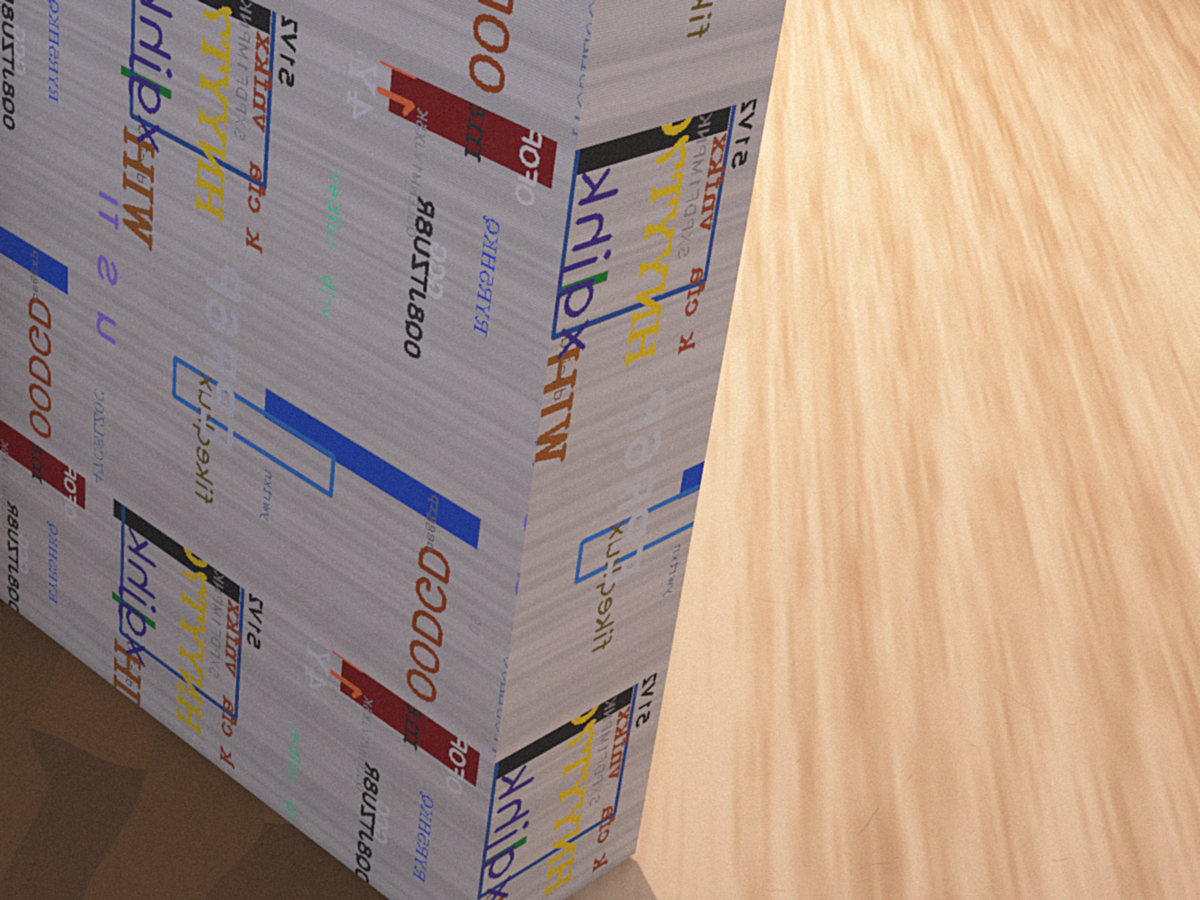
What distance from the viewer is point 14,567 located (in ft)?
1.79

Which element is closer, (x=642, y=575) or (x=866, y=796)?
(x=642, y=575)

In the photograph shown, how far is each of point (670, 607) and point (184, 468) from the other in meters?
0.12

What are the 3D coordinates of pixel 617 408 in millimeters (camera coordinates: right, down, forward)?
(3, -8, 412)

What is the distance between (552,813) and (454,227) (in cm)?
14.0

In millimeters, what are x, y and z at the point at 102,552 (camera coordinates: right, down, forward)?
(-122, 25, 514)

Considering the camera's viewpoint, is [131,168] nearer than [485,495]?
No

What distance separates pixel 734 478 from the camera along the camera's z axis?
664 millimetres

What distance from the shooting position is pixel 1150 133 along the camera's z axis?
1.01 m

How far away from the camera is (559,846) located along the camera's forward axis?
46.9 centimetres

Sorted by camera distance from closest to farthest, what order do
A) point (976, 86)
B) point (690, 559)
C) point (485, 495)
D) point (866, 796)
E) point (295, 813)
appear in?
point (485, 495)
point (295, 813)
point (866, 796)
point (690, 559)
point (976, 86)

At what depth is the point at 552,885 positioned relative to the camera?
0.47 meters

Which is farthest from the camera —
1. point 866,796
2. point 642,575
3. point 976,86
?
point 976,86

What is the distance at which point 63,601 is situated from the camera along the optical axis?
1.750 ft

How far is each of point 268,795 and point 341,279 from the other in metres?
0.14

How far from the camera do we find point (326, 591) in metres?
0.46

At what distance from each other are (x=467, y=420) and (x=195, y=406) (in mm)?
89

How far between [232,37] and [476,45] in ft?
0.23

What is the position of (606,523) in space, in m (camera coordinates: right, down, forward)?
(0.001, 0.015, 0.427)

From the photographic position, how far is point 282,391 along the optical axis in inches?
17.53

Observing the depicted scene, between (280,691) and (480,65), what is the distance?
0.555ft

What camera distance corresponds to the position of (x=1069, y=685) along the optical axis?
0.59 metres
